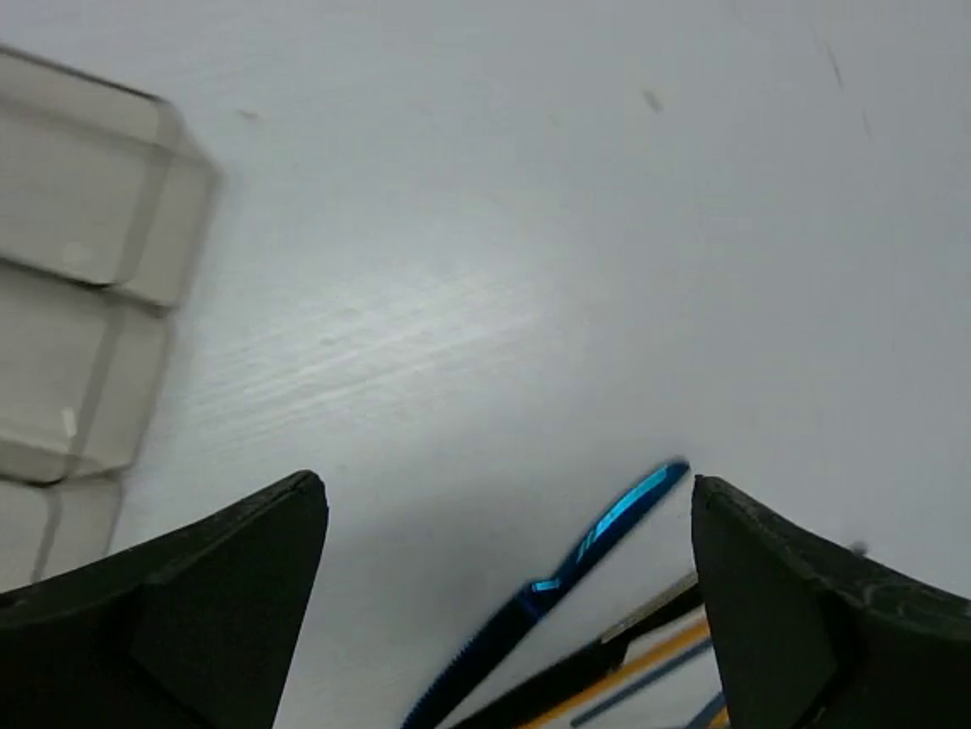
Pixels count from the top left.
The straight-line distance between the gripper tips and the glossy black serrated knife located at (499, 636) is 21 cm.
